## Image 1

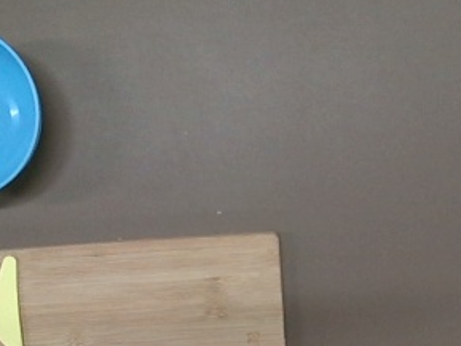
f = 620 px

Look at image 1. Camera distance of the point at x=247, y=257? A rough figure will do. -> approx. 52 centimeters
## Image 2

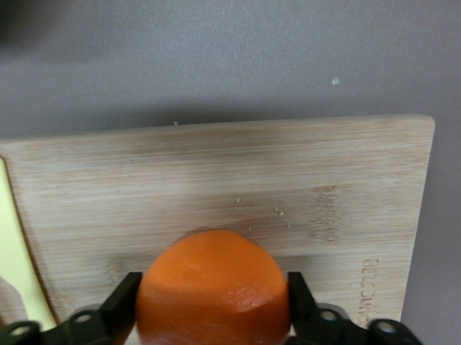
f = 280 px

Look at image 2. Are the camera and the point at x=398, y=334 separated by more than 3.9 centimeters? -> yes
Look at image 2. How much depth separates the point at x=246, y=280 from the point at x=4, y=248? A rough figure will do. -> approx. 3 centimeters
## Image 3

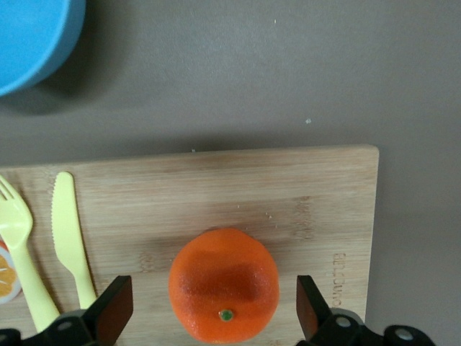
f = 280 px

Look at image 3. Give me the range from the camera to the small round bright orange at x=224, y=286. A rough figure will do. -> approx. 17 centimeters
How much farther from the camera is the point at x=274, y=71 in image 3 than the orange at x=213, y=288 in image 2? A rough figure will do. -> 8 centimeters
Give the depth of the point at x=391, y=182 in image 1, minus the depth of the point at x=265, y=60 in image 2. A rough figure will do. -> 39 centimeters
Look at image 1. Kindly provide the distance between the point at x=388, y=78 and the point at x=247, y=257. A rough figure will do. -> approx. 19 centimeters
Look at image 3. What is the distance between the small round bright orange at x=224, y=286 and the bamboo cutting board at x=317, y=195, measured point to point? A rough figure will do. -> approx. 10 centimeters
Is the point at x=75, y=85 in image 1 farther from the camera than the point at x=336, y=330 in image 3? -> yes
